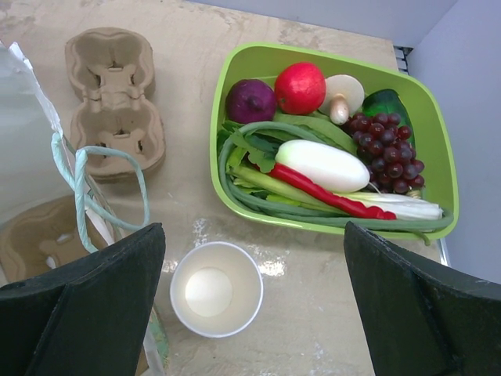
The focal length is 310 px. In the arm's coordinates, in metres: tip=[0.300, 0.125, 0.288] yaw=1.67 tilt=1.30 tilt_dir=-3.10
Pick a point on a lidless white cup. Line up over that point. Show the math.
Lidless white cup: at (216, 285)
Where the gripper would land: (214, 291)
Error right in the image: about 0.002 m
Error up in the image: about 0.008 m
Image right, in the arm's axes = (cos(yaw), sin(yaw)) = (cos(1.67), sin(1.67)) = (-0.099, 0.995)
Image up, in the arm's axes = (-sin(yaw), cos(yaw)) = (-0.995, -0.099)
Move = error right * image right + error up * image up = 0.002 * (-0.099, 0.995) + 0.008 * (-0.995, -0.099) = (-0.008, 0.001) m
Goal = tip + move = (0.300, 0.125) + (-0.008, 0.001) = (0.292, 0.126) m
Distance to move = sqrt((-0.008)^2 + 0.001^2) = 0.008 m
Already lined up (within 0.02 m)? 0.008 < 0.02, so yes
